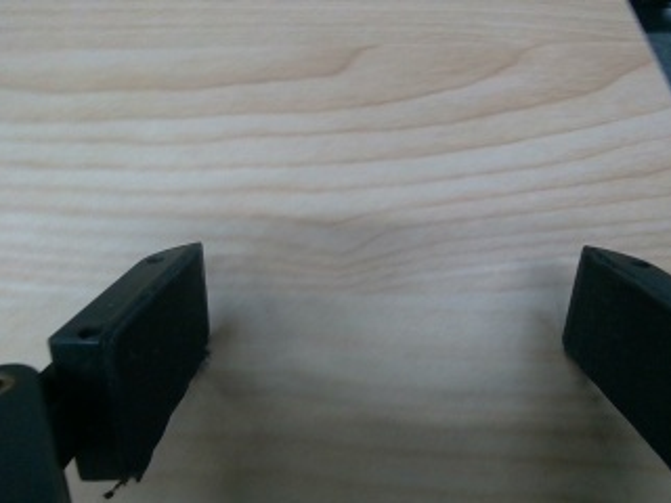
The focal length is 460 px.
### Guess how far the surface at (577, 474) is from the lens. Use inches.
It's roughly 3.6 in from the lens.

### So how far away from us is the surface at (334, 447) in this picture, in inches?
Around 3.7 in.

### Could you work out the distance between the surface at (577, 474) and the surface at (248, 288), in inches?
My estimate is 3.2 in.

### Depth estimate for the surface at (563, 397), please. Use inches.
The camera is 3.8 in from the surface at (563, 397).

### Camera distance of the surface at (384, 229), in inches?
The camera is 4.6 in from the surface at (384, 229).

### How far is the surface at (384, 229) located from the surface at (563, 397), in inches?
I'd say 2.2 in.

